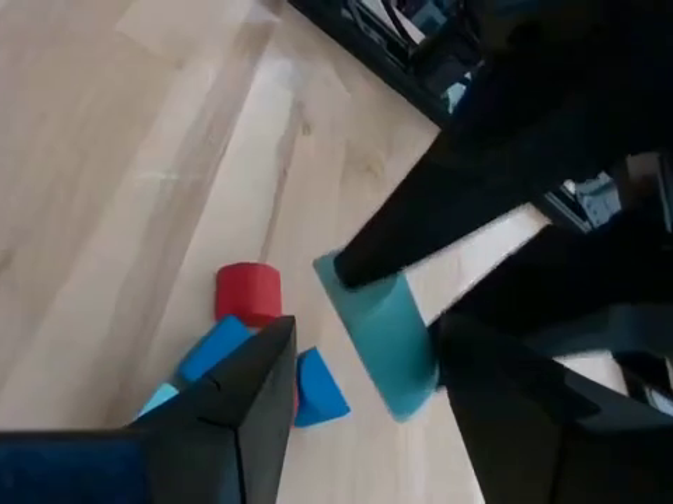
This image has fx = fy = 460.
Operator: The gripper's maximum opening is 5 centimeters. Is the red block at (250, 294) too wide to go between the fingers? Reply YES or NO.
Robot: NO
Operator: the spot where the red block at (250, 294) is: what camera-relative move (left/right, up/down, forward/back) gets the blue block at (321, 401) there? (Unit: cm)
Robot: 3.7 left, 5.1 up, 1.5 forward
